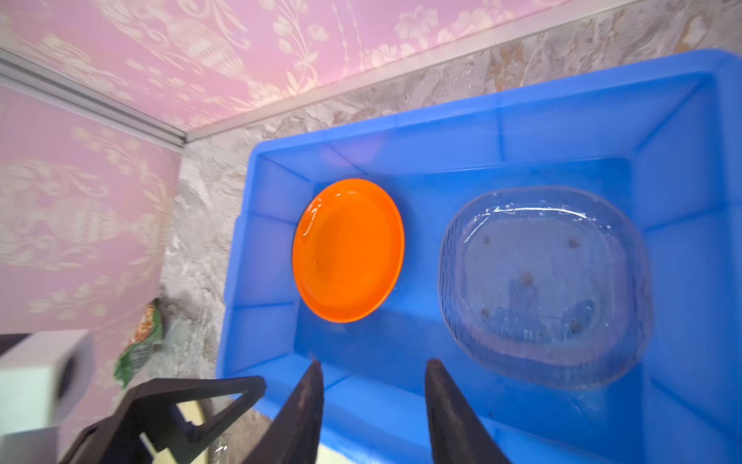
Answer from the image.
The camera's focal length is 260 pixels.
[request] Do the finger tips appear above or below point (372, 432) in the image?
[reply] The finger tips appear above point (372, 432) in the image.
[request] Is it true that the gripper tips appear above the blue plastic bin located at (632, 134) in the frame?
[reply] No.
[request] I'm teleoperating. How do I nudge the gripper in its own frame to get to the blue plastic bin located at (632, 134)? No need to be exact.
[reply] The fingertips need to go 7 inches right, 2 inches up and 5 inches forward.
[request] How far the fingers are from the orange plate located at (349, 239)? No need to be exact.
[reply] Looks like 8 inches.
